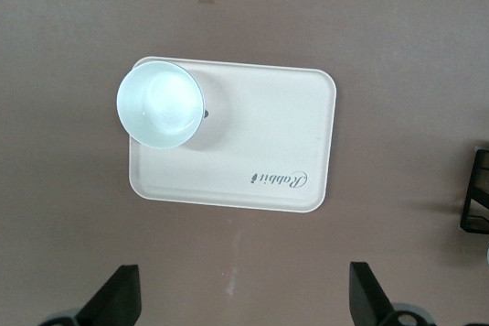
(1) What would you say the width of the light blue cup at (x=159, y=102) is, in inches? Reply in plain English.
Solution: In reality, the light blue cup at (x=159, y=102) is 4.6 in wide.
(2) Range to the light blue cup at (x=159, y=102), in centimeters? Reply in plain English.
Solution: In camera coordinates, the light blue cup at (x=159, y=102) has a depth of 52.3 cm.
